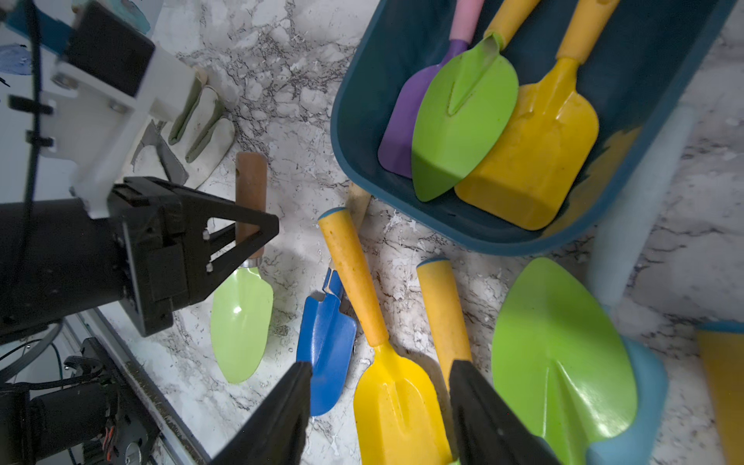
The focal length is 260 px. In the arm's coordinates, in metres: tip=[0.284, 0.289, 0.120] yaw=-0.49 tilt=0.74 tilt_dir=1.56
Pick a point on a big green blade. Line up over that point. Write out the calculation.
Big green blade: pixel (564, 380)
Where the gripper would land: (426, 334)
Gap right in the image ~ 0.077 m
Gap up in the image ~ -0.020 m
Image right, in the arm's axes = (cos(yaw), sin(yaw)) = (cos(-0.49), sin(-0.49)) = (0.882, -0.471)
Image up, in the arm's axes = (-sin(yaw), cos(yaw)) = (0.471, 0.882)
Move = gap right * image right + gap up * image up = 0.077 * (0.882, -0.471) + (-0.020) * (0.471, 0.882) = (0.058, -0.054) m
New position = tip + move = (0.284, 0.289) + (0.058, -0.054) = (0.342, 0.235) m
Length of the move = sqrt(0.058**2 + (-0.054)**2) = 0.079 m
Lined up before the move (within 0.02 m)? 0.079 >= 0.02, so no
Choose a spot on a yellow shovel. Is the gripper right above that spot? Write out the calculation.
Yellow shovel: pixel (520, 181)
Where the gripper would land: (426, 334)
Gap right in the image ~ 0.065 m
Gap up in the image ~ 0.096 m
Image right, in the arm's axes = (cos(yaw), sin(yaw)) = (cos(-0.49), sin(-0.49)) = (0.882, -0.471)
Image up, in the arm's axes = (-sin(yaw), cos(yaw)) = (0.471, 0.882)
Move = gap right * image right + gap up * image up = 0.065 * (0.882, -0.471) + 0.096 * (0.471, 0.882) = (0.103, 0.054) m
New position = tip + move = (0.284, 0.289) + (0.103, 0.054) = (0.387, 0.343) m
Length of the move = sqrt(0.103**2 + 0.054**2) = 0.116 m
Lined up (within 0.02 m)? 0.116 >= 0.02, so no
